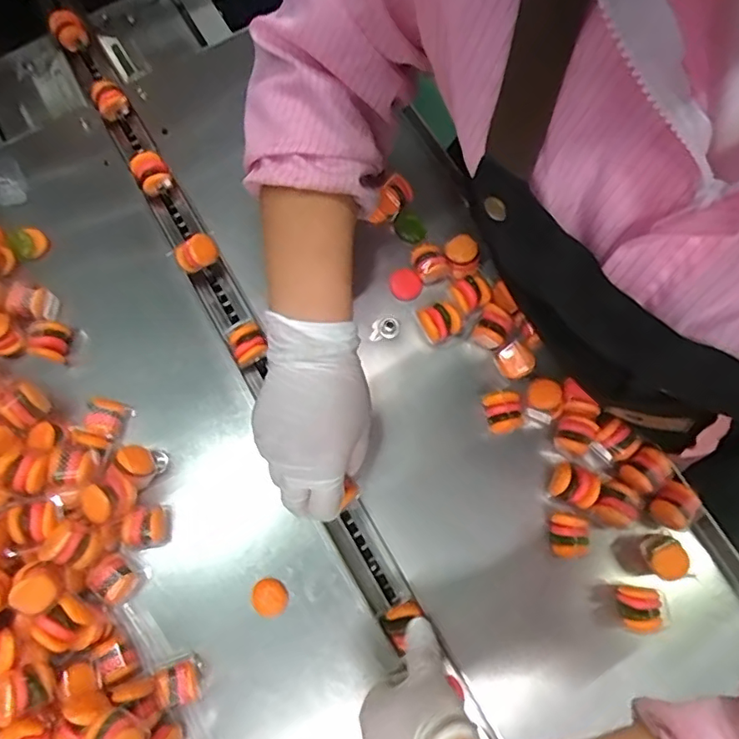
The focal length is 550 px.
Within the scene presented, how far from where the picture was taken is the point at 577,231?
0.282 m

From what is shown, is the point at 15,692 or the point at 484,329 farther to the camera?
the point at 484,329

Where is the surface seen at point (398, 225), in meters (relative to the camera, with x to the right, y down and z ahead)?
(0.027, -0.134, 0.509)

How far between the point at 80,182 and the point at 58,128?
7.26 inches

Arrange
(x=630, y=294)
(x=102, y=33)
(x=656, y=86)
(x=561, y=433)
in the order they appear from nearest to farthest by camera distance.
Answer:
1. (x=656, y=86)
2. (x=630, y=294)
3. (x=561, y=433)
4. (x=102, y=33)

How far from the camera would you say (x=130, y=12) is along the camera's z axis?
23.74 inches

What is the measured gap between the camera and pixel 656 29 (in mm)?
180

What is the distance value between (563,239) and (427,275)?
0.683ft

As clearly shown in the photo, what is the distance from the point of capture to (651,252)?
9.74 inches

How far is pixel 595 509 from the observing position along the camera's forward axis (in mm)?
434

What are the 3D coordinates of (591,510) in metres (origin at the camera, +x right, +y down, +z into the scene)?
(0.175, 0.111, 0.435)

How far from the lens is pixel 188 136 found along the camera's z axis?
70.2 cm

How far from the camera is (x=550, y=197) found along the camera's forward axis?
272 mm

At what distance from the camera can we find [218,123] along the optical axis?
750 mm

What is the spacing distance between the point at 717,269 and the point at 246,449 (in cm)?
104.8

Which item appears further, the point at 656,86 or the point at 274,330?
the point at 274,330

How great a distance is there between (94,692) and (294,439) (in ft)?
0.746

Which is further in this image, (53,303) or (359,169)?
(53,303)

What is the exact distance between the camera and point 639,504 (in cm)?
43.7

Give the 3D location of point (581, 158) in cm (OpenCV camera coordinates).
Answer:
(9.9, -9.9, 25.7)

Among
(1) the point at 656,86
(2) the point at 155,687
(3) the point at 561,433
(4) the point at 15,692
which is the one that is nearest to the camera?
(1) the point at 656,86

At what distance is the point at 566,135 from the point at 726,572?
38.2 cm

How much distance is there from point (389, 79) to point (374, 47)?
0.081 ft
